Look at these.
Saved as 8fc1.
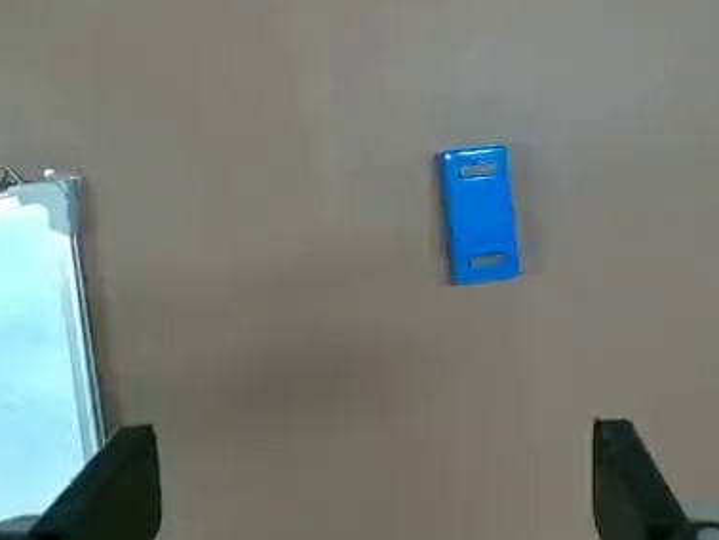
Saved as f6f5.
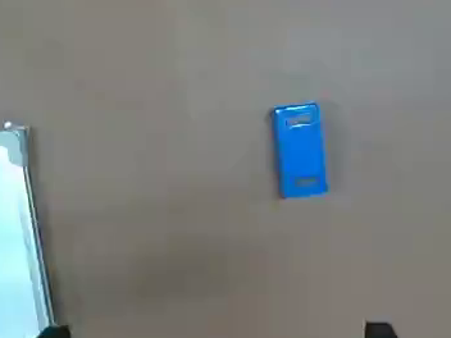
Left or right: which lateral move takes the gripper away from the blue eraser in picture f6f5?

left

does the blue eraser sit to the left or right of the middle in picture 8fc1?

right

